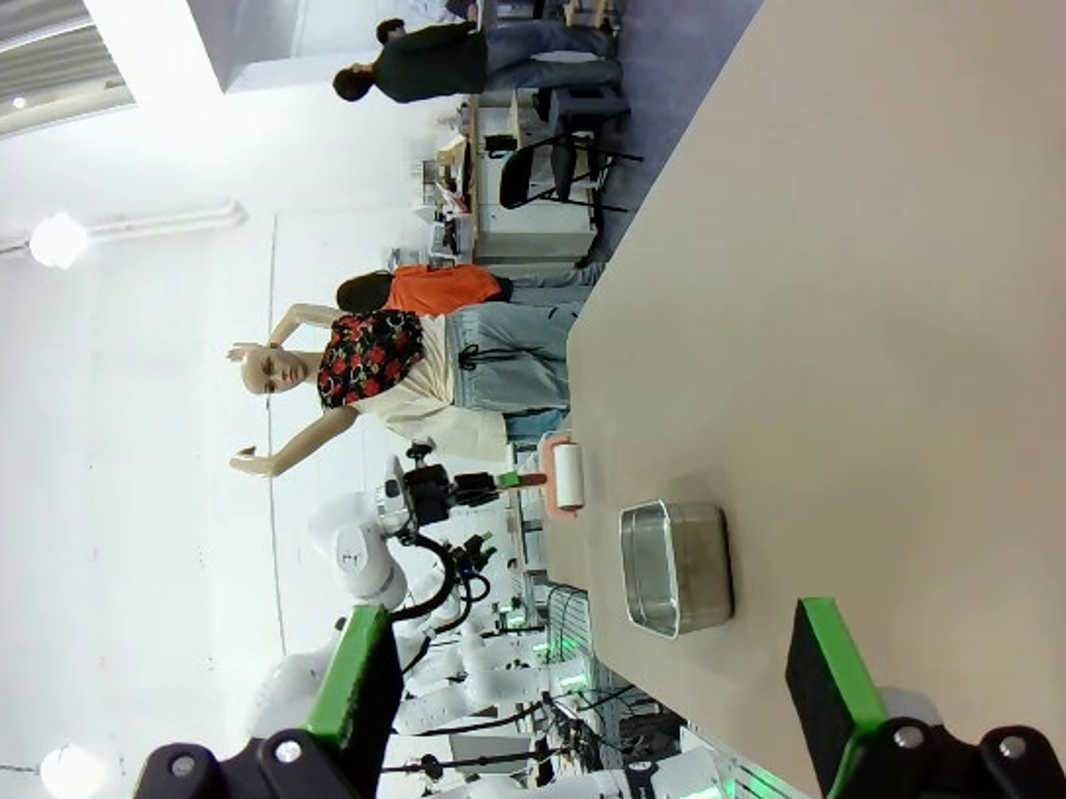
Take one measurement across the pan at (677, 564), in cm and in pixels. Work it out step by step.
Actual span ≈ 11.4 cm
Opposite edges: (670, 503), (683, 633)
Span in pixels = √((683 − 670)² + (633 − 503)²) = 131 px
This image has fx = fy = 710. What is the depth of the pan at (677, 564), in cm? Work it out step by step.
Distance = focal length × actual span ÷ span in pixels = 710 × 11.4 ÷ 131 = 61.8 cm
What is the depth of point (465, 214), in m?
4.43
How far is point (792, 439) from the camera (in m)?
0.50
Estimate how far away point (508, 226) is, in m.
4.71
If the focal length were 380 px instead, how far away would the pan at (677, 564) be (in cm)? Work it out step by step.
Distance = focal length × actual span ÷ span in pixels = 380 × 11.4 ÷ 131 = 33.1 cm
